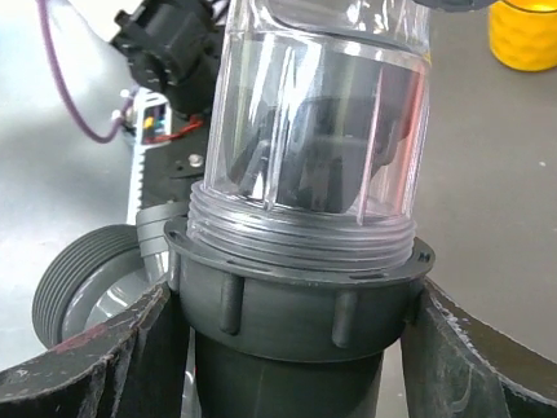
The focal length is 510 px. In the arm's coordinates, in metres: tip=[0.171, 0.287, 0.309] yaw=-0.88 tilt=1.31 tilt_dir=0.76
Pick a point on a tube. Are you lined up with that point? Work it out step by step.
Tube: pixel (319, 93)
Where the gripper would land, going straight down: (301, 282)
Error right in the image ≈ 0.017 m
Error up in the image ≈ 0.021 m
Image right, in the arm's axes = (cos(yaw), sin(yaw)) = (cos(-0.88), sin(-0.88)) = (0.637, -0.771)
Image up, in the arm's axes = (-sin(yaw), cos(yaw)) = (0.771, 0.637)
Move = error right × image right + error up × image up = 0.017 × (0.637, -0.771) + 0.021 × (0.771, 0.637) = (0.027, 0.000) m
Target = tip + move = (0.171, 0.287) + (0.027, 0.000) = (0.198, 0.287) m
Distance to move = √(0.027² + 0.000²) = 0.027 m
Lined up (within 0.02 m)? 0.027 ≥ 0.02, so no
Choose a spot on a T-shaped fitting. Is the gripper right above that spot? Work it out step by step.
T-shaped fitting: pixel (288, 300)
Where the gripper would land, going straight down: (301, 282)
Error right in the image ≈ 0.006 m, after correcting for the viewing angle (in raw pixels, the point is left of the landing spot)
Error up in the image ≈ -0.016 m
Image right, in the arm's axes = (cos(yaw), sin(yaw)) = (cos(-0.88), sin(-0.88)) = (0.637, -0.771)
Image up, in the arm's axes = (-sin(yaw), cos(yaw)) = (0.771, 0.637)
Move = error right × image right + error up × image up = 0.006 × (0.637, -0.771) + (-0.016) × (0.771, 0.637) = (-0.009, -0.015) m
Target = tip + move = (0.171, 0.287) + (-0.009, -0.015) = (0.162, 0.272) m
Distance to move = √((-0.009)² + (-0.015)²) = 0.017 m
Lined up (within 0.02 m)? 0.017 < 0.02, so yes
